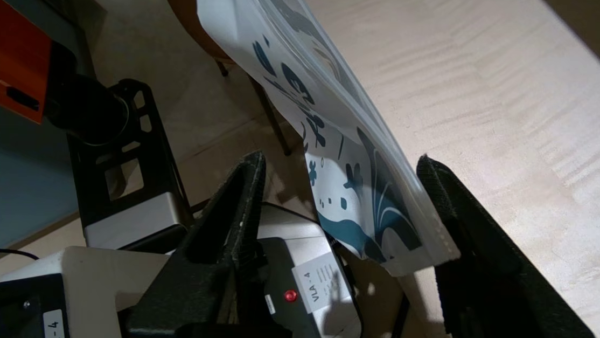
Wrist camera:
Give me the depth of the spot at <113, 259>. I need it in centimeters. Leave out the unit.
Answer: 31.5
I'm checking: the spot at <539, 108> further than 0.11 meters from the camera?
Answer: Yep.
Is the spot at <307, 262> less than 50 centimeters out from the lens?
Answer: Nope.
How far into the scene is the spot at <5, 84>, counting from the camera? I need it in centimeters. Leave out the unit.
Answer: 39.4
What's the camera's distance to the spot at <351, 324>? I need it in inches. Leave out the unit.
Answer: 27.7
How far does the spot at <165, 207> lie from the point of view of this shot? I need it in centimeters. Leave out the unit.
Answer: 50.3
